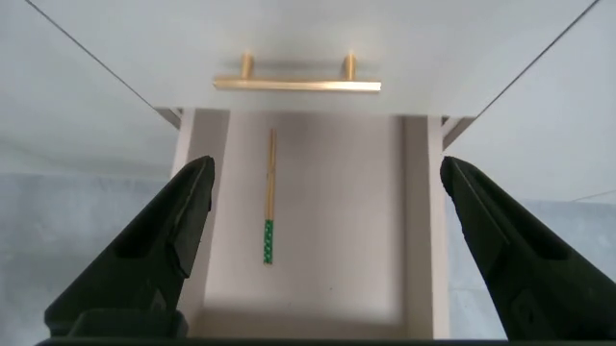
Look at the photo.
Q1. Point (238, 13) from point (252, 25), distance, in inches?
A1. 0.6

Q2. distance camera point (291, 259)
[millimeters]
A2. 518

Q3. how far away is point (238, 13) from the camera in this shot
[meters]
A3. 0.226

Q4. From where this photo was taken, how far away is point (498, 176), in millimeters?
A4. 623

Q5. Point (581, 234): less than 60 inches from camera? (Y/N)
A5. Y

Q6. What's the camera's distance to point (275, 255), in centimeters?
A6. 52.1

